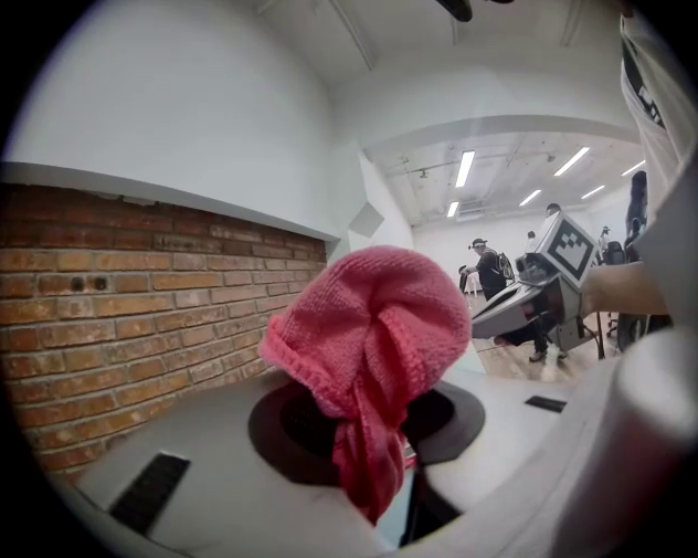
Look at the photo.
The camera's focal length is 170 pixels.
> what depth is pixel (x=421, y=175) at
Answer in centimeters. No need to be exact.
It's about 263 cm away.
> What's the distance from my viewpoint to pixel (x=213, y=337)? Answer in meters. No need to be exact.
0.45 m or so.
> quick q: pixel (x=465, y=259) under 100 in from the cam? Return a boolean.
false
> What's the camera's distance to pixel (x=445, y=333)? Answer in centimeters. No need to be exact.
About 6 cm.
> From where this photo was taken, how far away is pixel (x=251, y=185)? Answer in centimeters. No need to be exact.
48 cm, roughly.
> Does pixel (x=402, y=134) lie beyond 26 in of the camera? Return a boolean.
true
